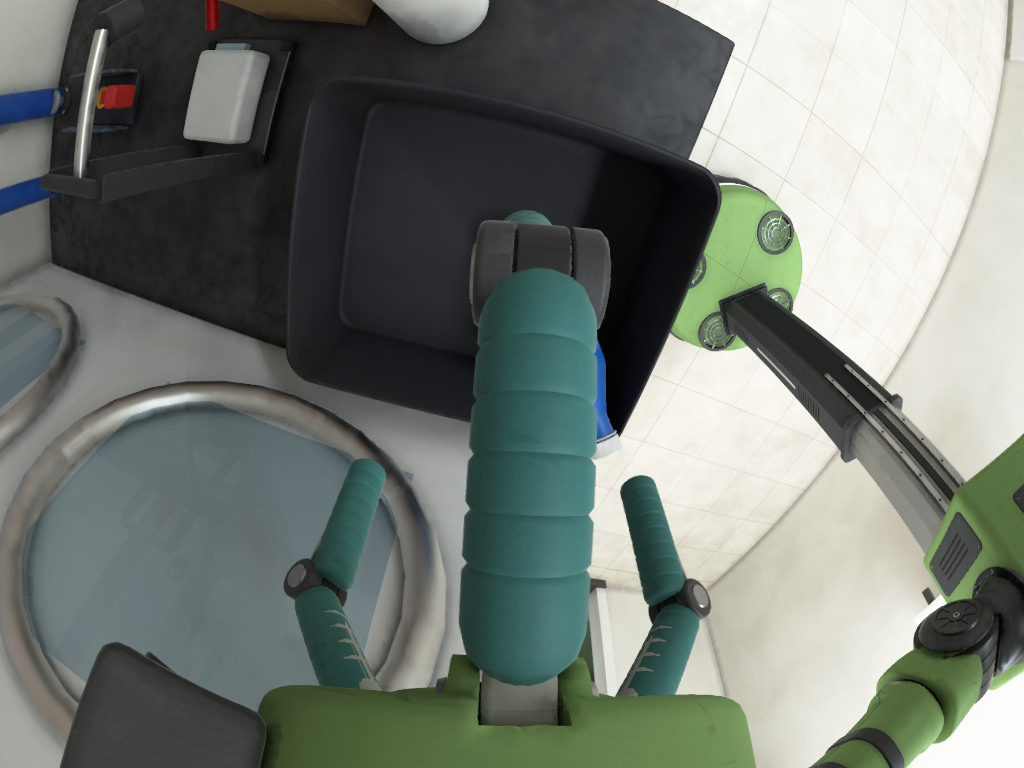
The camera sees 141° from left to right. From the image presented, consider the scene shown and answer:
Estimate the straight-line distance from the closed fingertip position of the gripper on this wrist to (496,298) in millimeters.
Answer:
88

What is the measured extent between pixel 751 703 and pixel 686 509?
1267 millimetres

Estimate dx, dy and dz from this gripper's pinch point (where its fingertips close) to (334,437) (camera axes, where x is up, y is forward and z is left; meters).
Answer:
(-0.046, 0.281, 0.188)

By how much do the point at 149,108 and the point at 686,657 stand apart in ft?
2.561

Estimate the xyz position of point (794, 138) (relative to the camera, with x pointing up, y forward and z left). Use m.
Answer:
(0.859, 1.036, -0.989)

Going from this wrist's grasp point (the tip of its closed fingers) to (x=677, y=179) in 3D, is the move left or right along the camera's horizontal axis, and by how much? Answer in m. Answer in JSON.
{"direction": "right", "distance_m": 0.173}

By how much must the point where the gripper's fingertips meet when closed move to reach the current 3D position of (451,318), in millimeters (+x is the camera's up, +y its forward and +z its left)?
(92, 374, 74)

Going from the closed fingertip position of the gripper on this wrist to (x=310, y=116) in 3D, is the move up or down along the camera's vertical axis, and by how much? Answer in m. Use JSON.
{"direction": "up", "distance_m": 0.235}

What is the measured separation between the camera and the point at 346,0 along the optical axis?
25.9 centimetres

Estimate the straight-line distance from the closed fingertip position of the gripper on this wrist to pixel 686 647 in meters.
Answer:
0.087

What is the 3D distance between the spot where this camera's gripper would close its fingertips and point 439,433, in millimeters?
384

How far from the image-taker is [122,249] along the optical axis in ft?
1.463

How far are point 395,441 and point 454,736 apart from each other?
17.87 inches

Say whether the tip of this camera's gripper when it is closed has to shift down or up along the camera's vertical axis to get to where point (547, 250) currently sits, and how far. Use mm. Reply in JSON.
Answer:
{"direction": "up", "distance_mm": 26}

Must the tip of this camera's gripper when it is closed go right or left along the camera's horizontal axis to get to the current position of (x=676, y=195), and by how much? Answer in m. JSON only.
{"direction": "right", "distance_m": 0.176}

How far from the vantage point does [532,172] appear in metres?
0.412

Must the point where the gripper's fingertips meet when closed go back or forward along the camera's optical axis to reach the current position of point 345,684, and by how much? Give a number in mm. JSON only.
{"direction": "back", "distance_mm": 61}

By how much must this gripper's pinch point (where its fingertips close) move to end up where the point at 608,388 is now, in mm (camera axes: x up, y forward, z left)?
(5, 353, -115)

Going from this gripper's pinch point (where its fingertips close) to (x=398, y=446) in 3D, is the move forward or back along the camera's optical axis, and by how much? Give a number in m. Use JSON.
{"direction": "forward", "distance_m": 0.326}

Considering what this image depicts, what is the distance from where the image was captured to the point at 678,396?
1586mm
